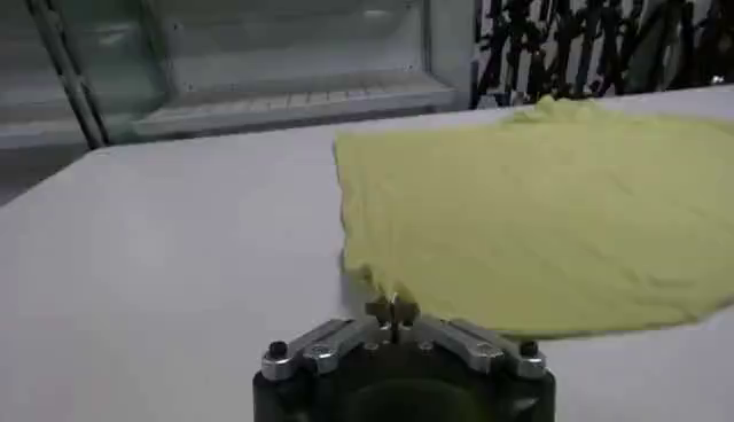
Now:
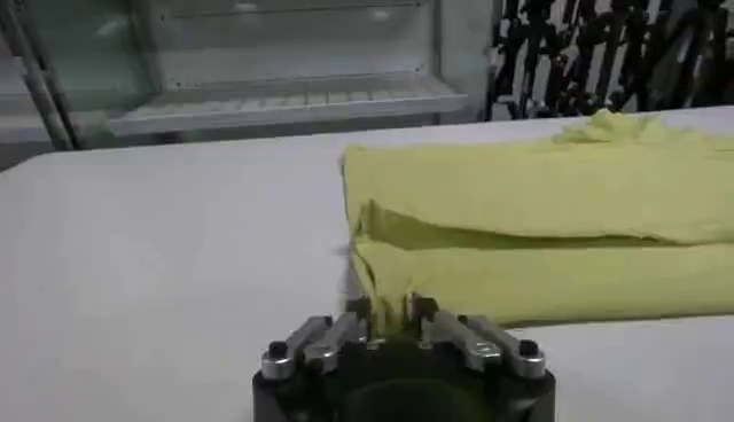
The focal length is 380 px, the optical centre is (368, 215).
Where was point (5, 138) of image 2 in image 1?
[44, 140]
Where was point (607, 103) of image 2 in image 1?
[586, 92]
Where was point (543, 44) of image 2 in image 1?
[524, 39]
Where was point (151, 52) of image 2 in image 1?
[166, 59]
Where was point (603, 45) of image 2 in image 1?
[580, 39]
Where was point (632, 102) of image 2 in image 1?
[611, 91]
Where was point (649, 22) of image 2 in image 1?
[623, 16]
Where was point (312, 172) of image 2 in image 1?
[320, 153]
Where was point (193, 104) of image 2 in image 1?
[206, 105]
